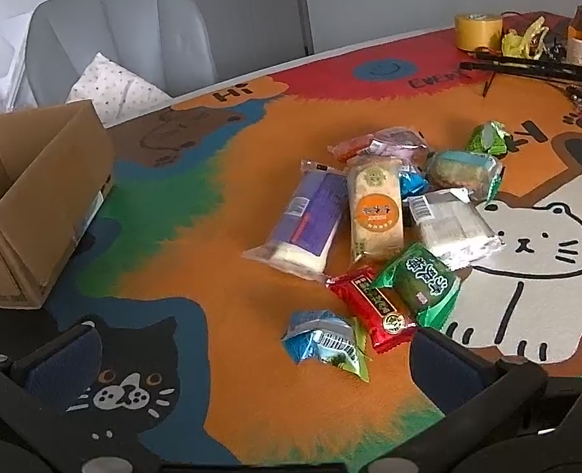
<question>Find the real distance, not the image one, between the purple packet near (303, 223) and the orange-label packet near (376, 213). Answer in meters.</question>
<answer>0.055 meters</answer>
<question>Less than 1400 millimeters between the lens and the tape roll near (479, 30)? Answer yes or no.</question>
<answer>yes</answer>
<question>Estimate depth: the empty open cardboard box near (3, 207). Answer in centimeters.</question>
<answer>31.3 centimeters</answer>
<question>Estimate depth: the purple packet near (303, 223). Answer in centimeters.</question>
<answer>36.3 centimeters</answer>
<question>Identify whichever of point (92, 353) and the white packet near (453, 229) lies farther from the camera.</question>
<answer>the white packet near (453, 229)</answer>
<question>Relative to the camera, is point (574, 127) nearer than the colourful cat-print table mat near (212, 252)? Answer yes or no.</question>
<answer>no</answer>
